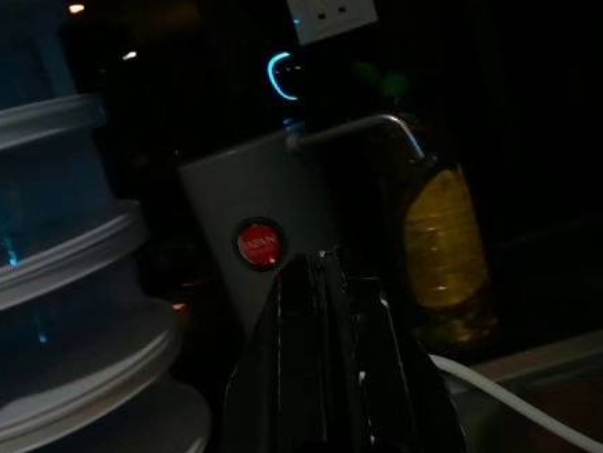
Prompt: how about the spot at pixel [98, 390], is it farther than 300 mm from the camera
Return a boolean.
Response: True

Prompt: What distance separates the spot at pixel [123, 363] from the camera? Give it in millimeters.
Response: Approximately 420 mm

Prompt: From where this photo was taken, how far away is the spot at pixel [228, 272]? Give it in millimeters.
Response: Approximately 491 mm

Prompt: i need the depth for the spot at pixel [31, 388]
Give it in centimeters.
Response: Approximately 41.9 cm

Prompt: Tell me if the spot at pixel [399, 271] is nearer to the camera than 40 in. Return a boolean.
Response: True

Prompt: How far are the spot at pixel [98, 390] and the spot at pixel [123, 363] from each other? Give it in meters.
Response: Approximately 0.028 m

